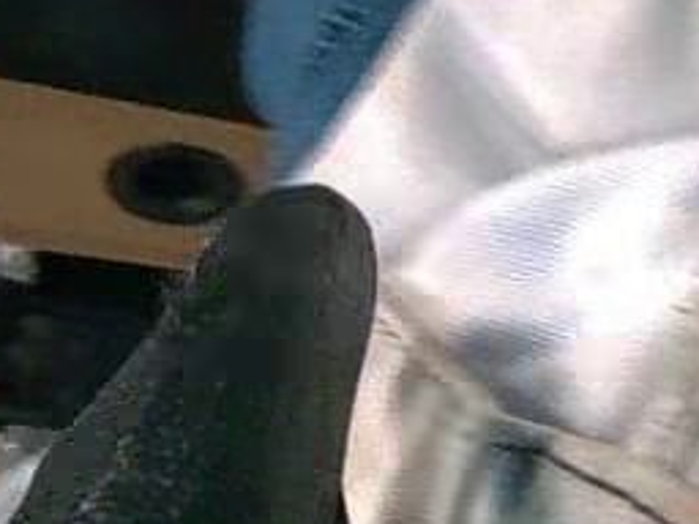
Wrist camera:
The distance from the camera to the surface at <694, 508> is 8.0 cm.
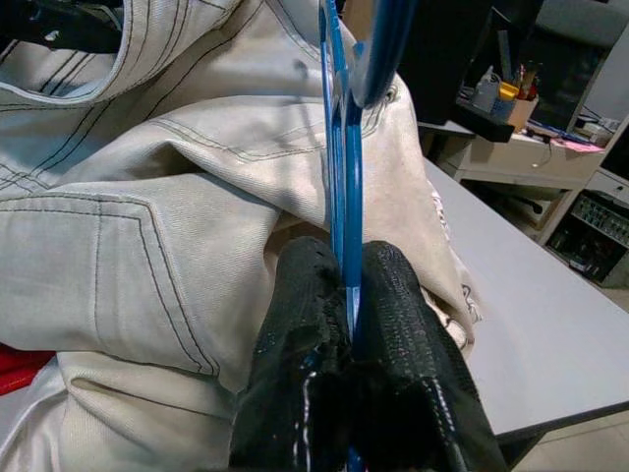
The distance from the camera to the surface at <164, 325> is 14.7 cm.
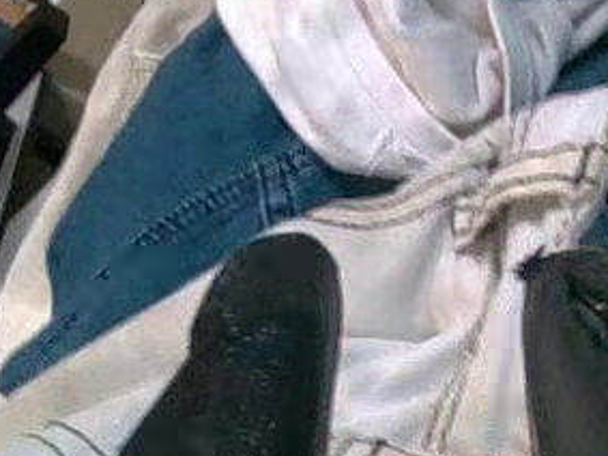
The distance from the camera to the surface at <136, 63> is 46.1 cm.
